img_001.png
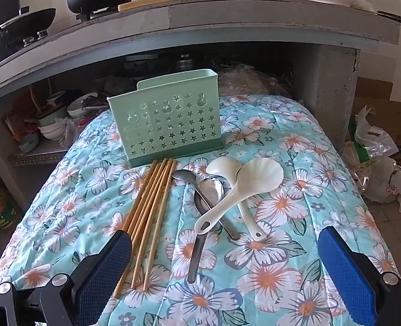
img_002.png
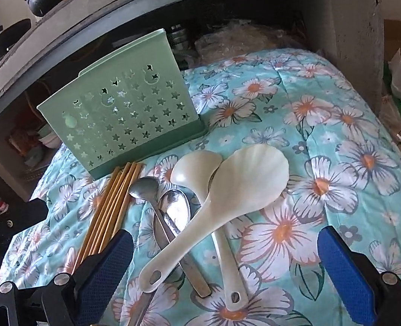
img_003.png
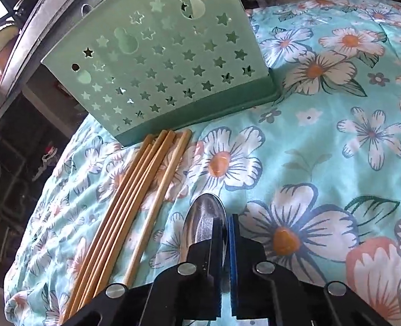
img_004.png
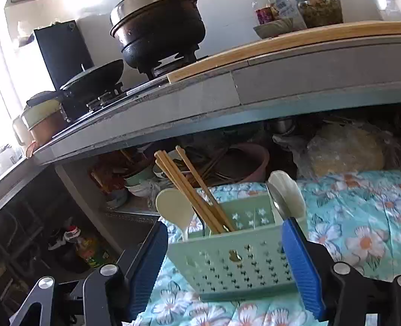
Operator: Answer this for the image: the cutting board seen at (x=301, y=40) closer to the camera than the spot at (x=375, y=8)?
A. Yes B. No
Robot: A
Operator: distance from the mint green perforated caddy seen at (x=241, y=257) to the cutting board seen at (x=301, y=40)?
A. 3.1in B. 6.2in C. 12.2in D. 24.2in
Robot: C
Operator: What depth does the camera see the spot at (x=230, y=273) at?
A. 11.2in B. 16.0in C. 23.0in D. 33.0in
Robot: A
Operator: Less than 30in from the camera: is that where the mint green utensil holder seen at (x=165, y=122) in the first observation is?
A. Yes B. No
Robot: A
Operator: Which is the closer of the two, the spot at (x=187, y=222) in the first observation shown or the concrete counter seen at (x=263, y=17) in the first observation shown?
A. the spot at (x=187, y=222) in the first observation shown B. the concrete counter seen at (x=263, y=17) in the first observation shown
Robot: A
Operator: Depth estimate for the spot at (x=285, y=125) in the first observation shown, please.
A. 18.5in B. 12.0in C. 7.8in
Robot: A
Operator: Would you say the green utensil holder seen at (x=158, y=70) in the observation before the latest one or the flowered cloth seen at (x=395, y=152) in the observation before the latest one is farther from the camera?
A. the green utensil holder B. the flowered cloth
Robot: A
